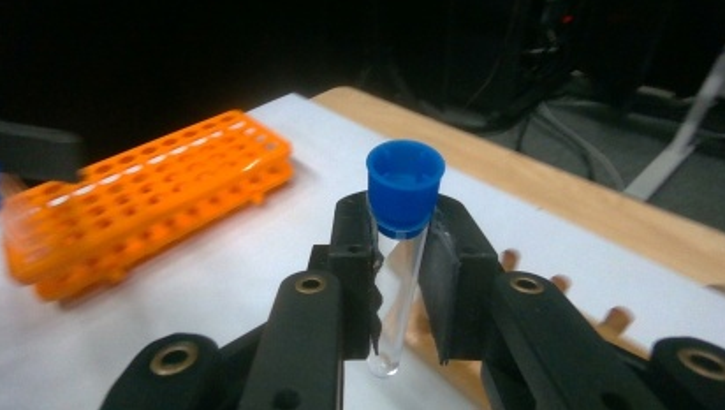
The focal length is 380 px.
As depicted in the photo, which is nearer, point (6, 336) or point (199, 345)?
point (199, 345)

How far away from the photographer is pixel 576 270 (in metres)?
0.300

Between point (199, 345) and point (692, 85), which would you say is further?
point (692, 85)

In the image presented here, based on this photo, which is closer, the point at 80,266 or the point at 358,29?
the point at 80,266

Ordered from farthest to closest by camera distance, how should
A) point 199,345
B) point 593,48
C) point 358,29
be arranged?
point 593,48
point 358,29
point 199,345

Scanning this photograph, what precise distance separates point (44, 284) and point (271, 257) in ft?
0.573

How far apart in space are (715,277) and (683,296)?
0.204ft

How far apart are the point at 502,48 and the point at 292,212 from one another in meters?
1.271

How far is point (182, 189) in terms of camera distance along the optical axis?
0.344 meters

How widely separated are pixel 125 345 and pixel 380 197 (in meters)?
0.290

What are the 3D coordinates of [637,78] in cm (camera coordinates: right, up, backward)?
(95.0, 43.7, -132.1)

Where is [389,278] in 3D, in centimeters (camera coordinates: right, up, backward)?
(0.6, -1.7, -8.7)

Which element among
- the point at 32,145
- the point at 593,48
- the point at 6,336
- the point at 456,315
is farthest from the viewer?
the point at 593,48

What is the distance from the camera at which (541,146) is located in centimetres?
154.2

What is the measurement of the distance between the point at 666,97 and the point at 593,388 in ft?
7.380

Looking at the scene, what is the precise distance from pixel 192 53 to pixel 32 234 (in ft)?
2.750

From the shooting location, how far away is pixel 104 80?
0.840 metres

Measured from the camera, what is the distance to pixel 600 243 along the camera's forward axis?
31.9 centimetres

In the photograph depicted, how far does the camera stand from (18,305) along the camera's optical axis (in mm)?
309

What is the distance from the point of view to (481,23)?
4.396 feet

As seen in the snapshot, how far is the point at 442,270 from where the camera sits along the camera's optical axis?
0.253ft

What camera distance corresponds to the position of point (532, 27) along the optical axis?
5.059 ft

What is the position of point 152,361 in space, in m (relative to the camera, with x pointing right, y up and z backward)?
(-0.029, -0.022, -0.052)
